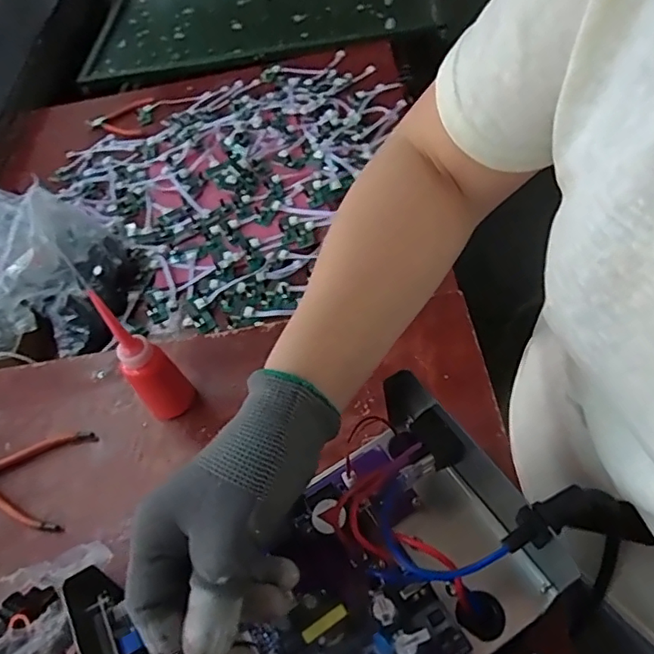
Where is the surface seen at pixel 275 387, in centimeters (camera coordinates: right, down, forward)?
(-2.5, 3.0, 26.9)

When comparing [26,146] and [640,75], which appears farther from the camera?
[26,146]

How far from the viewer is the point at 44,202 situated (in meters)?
0.81

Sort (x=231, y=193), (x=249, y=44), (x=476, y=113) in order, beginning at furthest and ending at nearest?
(x=249, y=44), (x=231, y=193), (x=476, y=113)

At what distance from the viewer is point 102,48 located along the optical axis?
1427 mm

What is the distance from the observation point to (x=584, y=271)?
23.0 cm

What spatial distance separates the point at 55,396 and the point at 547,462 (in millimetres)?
521

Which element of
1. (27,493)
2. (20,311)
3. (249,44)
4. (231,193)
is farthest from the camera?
(249,44)

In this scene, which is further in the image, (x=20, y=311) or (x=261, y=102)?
(x=261, y=102)

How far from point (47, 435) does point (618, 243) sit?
0.57 metres

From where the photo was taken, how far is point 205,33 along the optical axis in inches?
54.26

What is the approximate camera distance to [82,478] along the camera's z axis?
553 mm

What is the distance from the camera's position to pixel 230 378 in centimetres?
59.9

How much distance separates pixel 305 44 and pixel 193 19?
0.37m

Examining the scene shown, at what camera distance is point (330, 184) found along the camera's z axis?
2.919 feet

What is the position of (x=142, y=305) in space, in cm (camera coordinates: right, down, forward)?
(-26.3, -2.8, 80.5)

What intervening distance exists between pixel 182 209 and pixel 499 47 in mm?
726

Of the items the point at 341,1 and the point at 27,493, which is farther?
the point at 341,1

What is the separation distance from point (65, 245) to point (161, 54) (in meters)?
0.71

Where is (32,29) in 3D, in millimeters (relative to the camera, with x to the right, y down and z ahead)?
(-748, -752, 1498)

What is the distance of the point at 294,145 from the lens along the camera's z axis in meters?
0.98

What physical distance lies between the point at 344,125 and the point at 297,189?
174 mm

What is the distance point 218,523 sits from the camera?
24.3cm
